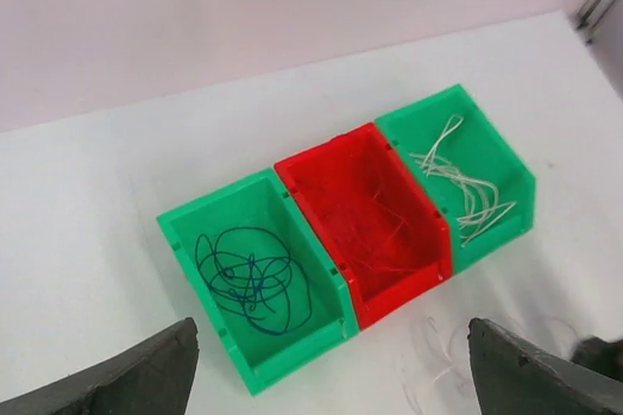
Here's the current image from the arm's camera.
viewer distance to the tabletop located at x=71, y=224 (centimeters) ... 48.2
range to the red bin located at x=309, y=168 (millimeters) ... 475
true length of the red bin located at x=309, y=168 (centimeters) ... 17.9
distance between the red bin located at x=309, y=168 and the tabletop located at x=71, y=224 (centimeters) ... 25.6
